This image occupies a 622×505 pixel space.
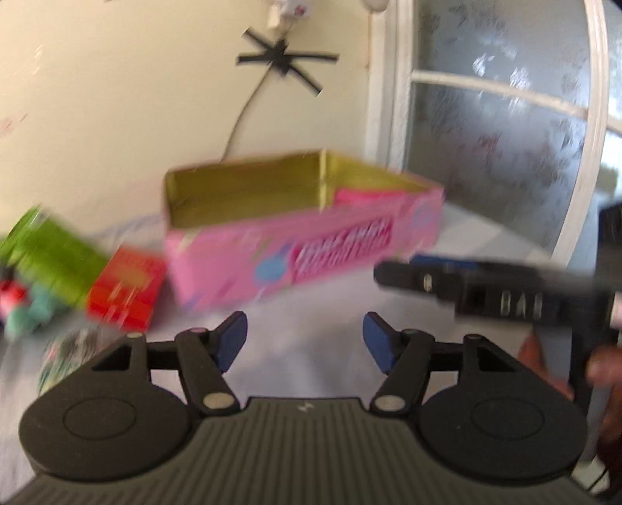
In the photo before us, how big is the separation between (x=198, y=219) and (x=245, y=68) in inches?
10.46

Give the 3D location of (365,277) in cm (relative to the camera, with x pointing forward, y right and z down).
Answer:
(28.7, 6.0, 2.7)

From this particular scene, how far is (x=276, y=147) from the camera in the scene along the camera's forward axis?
0.511 m

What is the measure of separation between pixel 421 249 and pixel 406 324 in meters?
0.109

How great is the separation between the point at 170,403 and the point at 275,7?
1.830 feet

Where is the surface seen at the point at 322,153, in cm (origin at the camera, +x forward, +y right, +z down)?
(51.4, 3.2, -18.0)

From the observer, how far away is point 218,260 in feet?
0.709

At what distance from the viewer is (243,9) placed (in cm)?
35.1

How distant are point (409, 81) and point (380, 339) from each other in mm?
641

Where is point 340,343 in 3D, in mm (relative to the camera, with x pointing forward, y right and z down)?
(210, 26, 71)

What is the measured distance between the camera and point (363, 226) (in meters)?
0.255

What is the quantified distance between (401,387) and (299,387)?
0.411ft

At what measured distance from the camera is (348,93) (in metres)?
0.543

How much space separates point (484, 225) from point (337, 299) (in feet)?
1.082

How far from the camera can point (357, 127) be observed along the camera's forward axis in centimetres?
59.5

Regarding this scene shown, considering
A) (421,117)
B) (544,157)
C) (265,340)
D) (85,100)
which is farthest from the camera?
(421,117)

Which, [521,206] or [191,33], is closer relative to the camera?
[191,33]

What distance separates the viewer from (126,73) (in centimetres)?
30.7

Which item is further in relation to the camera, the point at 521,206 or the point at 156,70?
the point at 521,206

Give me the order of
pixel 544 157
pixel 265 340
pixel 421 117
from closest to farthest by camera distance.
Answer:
1. pixel 265 340
2. pixel 544 157
3. pixel 421 117

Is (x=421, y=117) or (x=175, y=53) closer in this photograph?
(x=175, y=53)

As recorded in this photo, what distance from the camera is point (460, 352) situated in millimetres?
82

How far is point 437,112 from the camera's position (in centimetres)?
53.5
